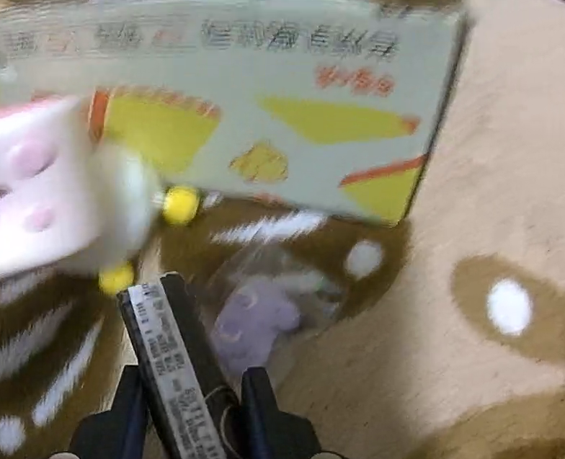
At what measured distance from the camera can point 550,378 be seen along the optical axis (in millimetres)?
168

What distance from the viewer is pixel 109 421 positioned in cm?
8.3

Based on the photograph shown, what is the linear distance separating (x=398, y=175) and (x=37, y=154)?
0.414 ft

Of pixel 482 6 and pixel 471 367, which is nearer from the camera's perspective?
pixel 471 367

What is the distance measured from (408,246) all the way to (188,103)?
114mm

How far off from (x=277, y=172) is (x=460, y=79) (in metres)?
0.151

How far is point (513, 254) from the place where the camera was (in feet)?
0.645

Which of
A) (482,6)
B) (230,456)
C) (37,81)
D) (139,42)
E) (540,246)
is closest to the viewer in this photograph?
(230,456)

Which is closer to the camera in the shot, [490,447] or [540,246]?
[490,447]

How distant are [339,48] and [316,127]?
37 mm

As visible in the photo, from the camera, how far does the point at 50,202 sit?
0.119 metres

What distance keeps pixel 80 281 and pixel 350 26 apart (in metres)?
0.164

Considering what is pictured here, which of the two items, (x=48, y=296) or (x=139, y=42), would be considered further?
(x=48, y=296)

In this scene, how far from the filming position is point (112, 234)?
0.173m

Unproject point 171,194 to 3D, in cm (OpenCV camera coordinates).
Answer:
(-5.1, -1.6, 20.1)

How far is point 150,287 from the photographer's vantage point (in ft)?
0.385

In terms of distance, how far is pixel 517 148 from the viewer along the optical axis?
225 mm

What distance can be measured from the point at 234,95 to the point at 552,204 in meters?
0.176

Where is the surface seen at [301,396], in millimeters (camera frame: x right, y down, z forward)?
(9, 67, 171)

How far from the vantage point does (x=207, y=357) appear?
0.106m

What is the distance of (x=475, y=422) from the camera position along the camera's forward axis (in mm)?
163

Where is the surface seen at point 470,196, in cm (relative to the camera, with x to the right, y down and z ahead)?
(9.6, -1.8, 21.1)

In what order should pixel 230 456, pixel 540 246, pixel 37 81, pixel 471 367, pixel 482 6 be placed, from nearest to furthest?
pixel 230 456 < pixel 37 81 < pixel 471 367 < pixel 540 246 < pixel 482 6
